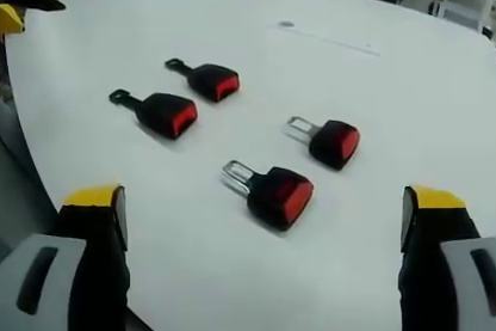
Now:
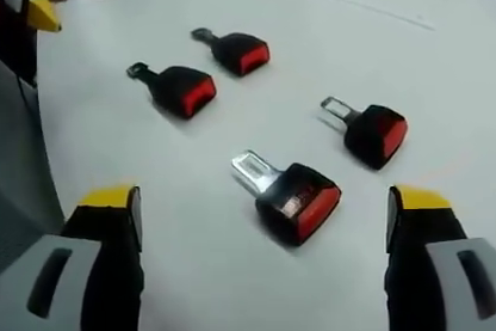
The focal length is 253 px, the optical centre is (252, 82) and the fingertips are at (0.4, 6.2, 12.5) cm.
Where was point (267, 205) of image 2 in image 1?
[257, 199]
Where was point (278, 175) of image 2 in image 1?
[261, 177]
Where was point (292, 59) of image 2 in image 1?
[258, 86]
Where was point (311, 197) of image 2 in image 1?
[292, 192]
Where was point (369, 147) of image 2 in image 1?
[329, 153]
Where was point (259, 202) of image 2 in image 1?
[250, 198]
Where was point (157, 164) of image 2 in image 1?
[153, 177]
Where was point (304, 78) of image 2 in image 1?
[270, 101]
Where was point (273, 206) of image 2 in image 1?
[262, 199]
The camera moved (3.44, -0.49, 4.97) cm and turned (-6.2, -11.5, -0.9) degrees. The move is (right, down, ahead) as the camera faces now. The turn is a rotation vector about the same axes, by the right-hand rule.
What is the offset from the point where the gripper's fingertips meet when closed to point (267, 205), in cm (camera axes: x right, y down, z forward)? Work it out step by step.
In image 1: (257, 199)
Lens distortion: significant, but it mostly cancels in the depth
With the camera's turn undone = (257, 199) rotated by (6.2, 11.5, 0.9) degrees = (306, 170)
Shift in x = 306 - 267 = 39 px
Pixels from centre = 306 - 252 = 54 px
Depth = (focal length * move right - pixels from centre * move ahead) / shift = (253 * 3.44 - 54 * 4.97) / 39 = (870.32 - 268.38) / 39 = 601.94 / 39 = 15.4 cm
Right of the camera ≈ 1.0 cm
Down from the camera ≈ 8.2 cm
From the fingertips = (right, down, depth) - fingertips = (1.0, 8.2, 15.4) - (0.4, 6.2, 12.5) = (0.6, 2.0, 2.9) cm
Would closing now pinch that exact spot? no
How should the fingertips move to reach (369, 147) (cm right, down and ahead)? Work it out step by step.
In image 1: (329, 153)
Lens distortion: too large to triangulate
Estimated depth ≈ 19.2 cm
Right of the camera ≈ 9.8 cm
Down from the camera ≈ 5.5 cm
From the fingertips = (right, down, depth) - fingertips = (9.8, 5.5, 19.2) - (0.4, 6.2, 12.5) = (9.4, -0.7, 6.7) cm
Would closing now pinch that exact spot? no
